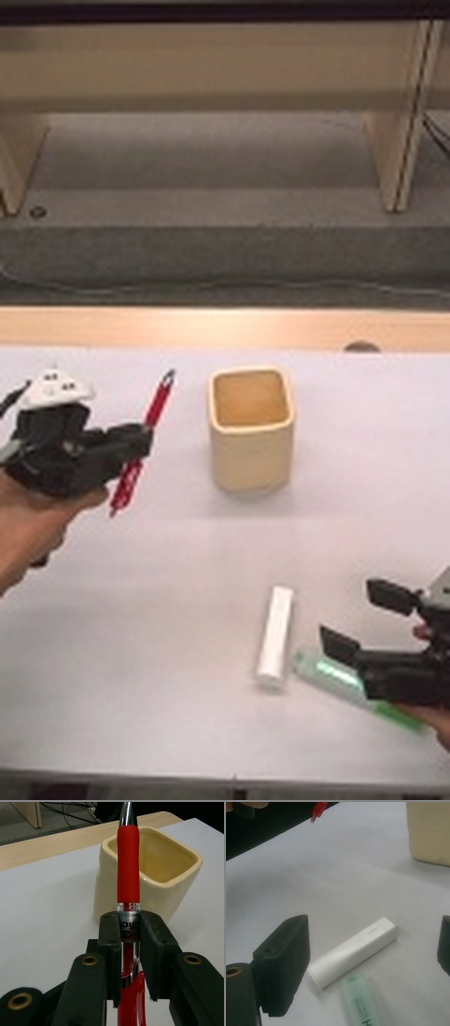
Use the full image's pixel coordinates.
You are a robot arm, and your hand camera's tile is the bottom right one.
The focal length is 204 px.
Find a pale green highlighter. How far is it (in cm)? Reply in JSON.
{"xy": [360, 1005], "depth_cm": 15.0}
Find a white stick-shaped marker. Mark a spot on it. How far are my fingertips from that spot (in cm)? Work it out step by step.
Where the fingertips would meet: pixel (371, 925), depth ≈ 11.2 cm
White stick-shaped marker: pixel (354, 946), depth ≈ 18.3 cm
Ahead = object depth − fingertip depth = 18.3 − 11.2 = 7.1 cm
Right of the fingertips ≈ -1.0 cm
Down from the fingertips ≈ 2.2 cm
Straight-line distance = √(ahead² + right² + down²) = √(7.1² + (-1.0)² + 2.2²) = 7.5 cm
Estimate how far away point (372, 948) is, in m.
0.187
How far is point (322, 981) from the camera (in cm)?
17.2
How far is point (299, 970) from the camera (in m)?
0.085
